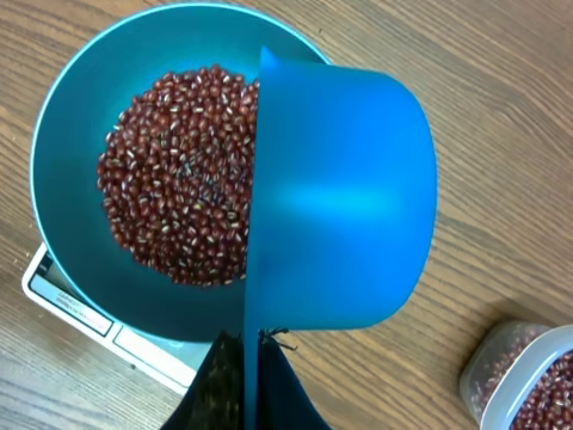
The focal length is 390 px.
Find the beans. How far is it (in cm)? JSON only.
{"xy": [180, 179], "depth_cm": 23.7}
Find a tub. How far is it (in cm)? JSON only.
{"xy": [556, 376], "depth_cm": 28.2}
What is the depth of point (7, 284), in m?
0.294
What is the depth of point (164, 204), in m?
0.237
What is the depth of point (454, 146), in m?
0.294
